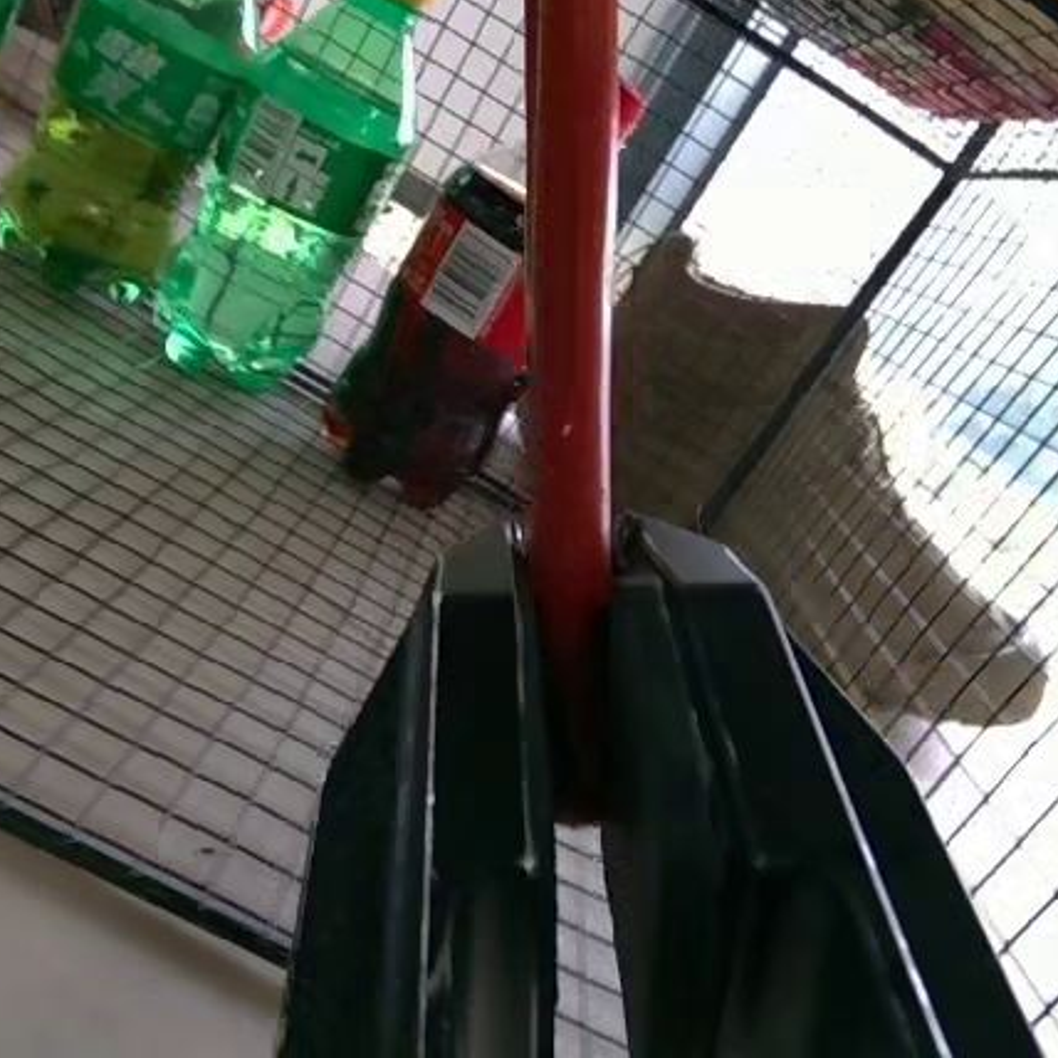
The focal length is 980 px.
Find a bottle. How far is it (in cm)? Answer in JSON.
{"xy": [317, 137], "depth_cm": 29.6}
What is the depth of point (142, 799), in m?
0.165
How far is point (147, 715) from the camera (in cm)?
18.5
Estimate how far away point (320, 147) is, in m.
0.297
